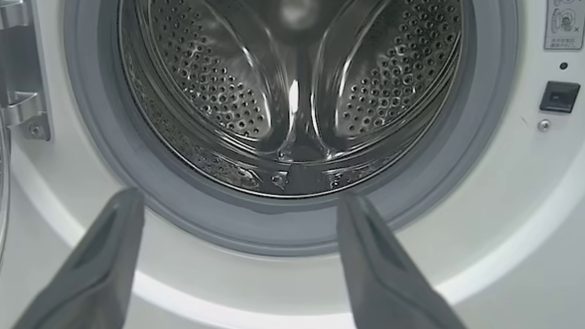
Is the spot at pixel column 102, row 21 at a shallower depth than the spot at pixel column 62, row 185? yes
Now find how far the spot at pixel column 9, row 62 is from the spot at pixel column 62, row 185. [centimetres] 11.7 cm
Depth of the spot at pixel column 24, row 143 from the viewer? [centimetres] 40.8 cm
